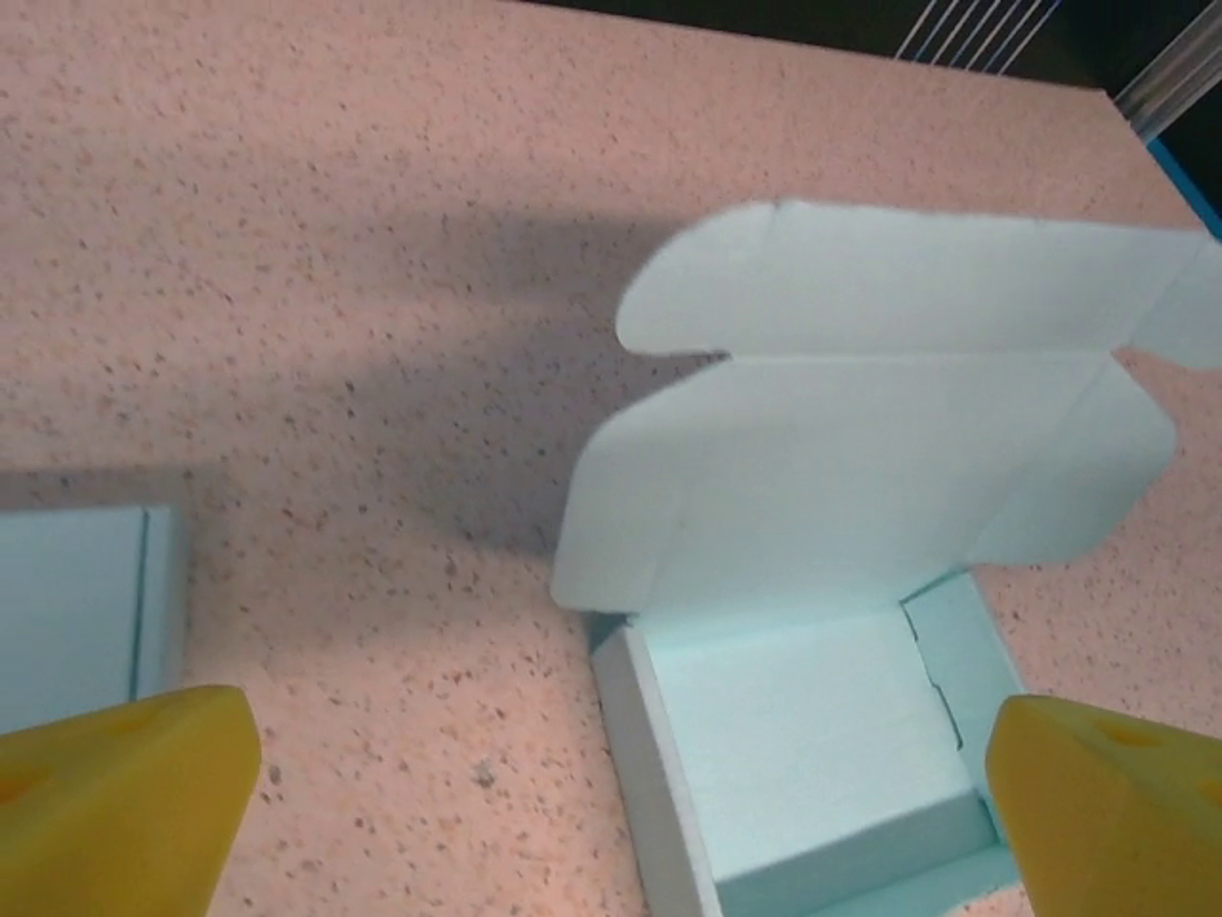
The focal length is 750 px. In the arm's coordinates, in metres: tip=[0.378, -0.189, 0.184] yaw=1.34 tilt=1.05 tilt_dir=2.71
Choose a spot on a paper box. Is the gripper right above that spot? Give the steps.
Paper box: at (919, 411)
Spot straight below the gripper: (441, 831)
Gap right in the image ~ 0.108 m
Gap up in the image ~ 0.105 m
Image right, in the arm's axes = (cos(yaw), sin(yaw)) = (cos(1.34), sin(1.34)) = (0.229, 0.973)
Image up, in the arm's axes = (-sin(yaw), cos(yaw)) = (-0.973, 0.229)
Move = gap right * image right + gap up * image up = 0.108 * (0.229, 0.973) + 0.105 * (-0.973, 0.229) = (-0.077, 0.129) m
Target = tip + move = (0.378, -0.189) + (-0.077, 0.129) = (0.301, -0.060) m
Distance to move = sqrt((-0.077)**2 + 0.129**2) = 0.150 m
Lined up (within 0.02 m)? 0.150 >= 0.02, so no
